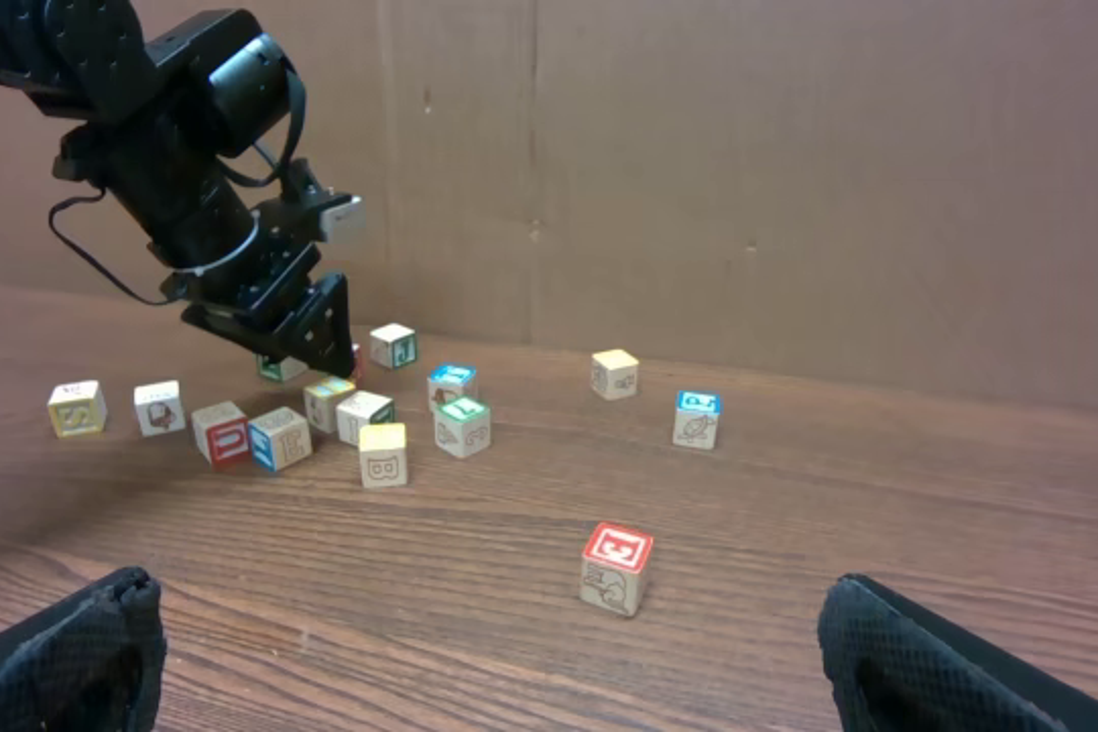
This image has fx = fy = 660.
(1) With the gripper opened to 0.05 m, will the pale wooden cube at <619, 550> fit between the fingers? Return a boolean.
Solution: True
